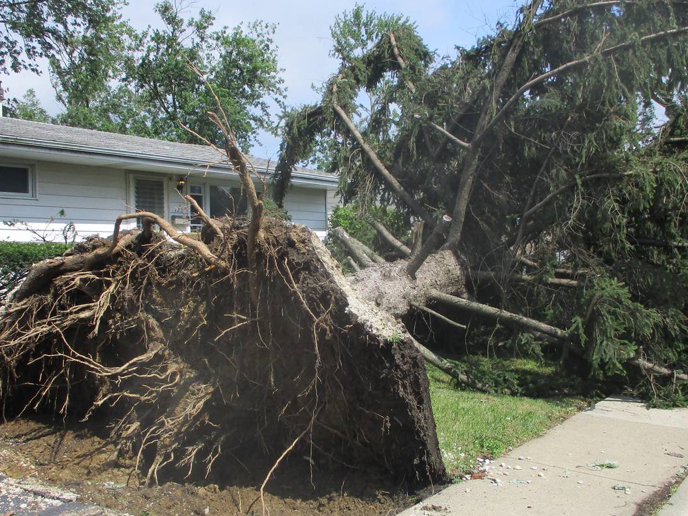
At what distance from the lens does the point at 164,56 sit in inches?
1203

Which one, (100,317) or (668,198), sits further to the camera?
(668,198)

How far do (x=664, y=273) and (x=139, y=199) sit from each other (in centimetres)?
1072

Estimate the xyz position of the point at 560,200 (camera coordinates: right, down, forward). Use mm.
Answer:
(2410, -635, 7878)

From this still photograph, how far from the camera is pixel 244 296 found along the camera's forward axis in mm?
4768

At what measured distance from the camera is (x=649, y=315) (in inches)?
276

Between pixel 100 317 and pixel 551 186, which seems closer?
pixel 100 317

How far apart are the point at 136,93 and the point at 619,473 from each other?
99.0 ft

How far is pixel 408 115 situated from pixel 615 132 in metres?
2.84

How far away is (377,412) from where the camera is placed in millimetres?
4485

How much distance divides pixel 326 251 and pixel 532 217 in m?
4.42

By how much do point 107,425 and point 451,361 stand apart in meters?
4.16

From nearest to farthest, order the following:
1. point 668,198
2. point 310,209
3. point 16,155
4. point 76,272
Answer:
point 76,272 < point 668,198 < point 16,155 < point 310,209

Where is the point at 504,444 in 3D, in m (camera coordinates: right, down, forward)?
(1.32, 1.53, 5.73)

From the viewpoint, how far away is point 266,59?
31868 mm

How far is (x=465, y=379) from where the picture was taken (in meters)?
7.92

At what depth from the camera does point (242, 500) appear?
4466mm

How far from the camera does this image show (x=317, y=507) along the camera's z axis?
173 inches

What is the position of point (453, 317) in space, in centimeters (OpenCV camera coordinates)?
(147, 79, 941)

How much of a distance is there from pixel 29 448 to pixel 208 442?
1.49 metres

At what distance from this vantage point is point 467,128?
9.35 metres

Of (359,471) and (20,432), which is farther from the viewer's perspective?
(20,432)

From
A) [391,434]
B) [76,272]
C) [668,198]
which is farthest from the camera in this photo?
[668,198]
